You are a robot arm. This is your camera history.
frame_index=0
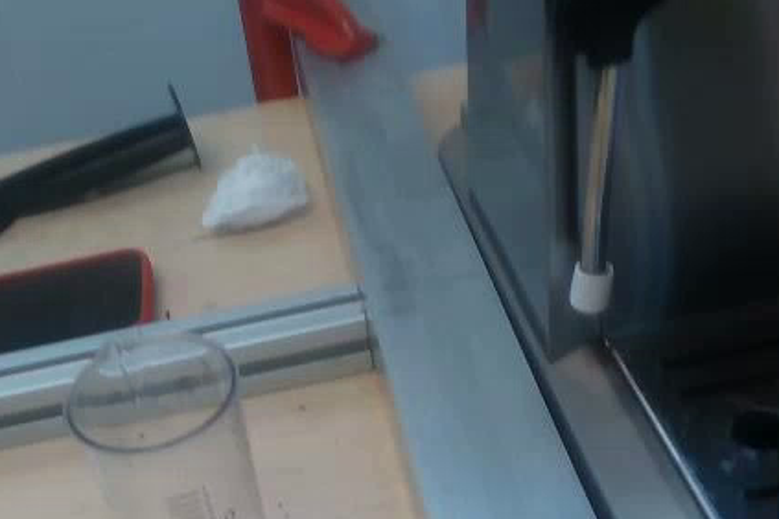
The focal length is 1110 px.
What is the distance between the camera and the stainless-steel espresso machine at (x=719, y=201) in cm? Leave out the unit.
37.0
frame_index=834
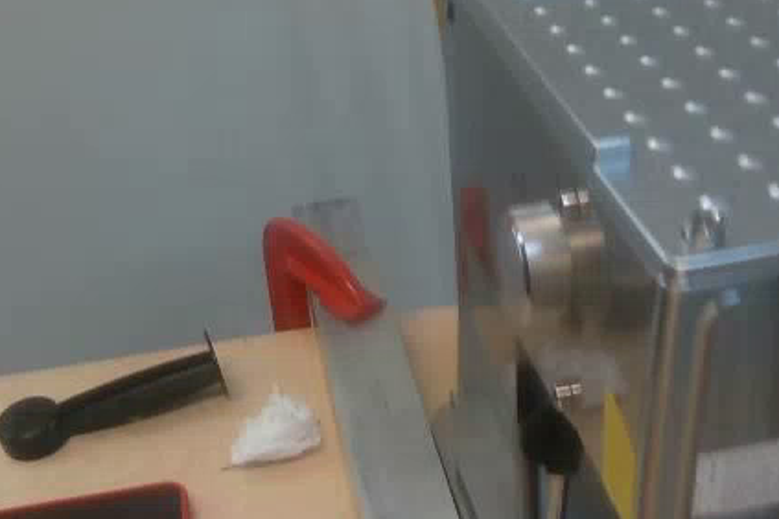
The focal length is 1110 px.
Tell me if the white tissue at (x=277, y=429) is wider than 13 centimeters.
nope
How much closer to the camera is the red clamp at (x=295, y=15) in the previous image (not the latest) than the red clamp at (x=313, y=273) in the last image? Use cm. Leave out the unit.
11.7
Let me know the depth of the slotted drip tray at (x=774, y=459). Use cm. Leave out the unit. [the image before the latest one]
34.6
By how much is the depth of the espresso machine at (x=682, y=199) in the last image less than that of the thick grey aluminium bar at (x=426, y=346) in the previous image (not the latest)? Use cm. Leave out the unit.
13.8
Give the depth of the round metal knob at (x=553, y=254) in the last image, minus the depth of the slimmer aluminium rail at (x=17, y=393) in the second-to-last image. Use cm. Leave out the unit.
-14.2
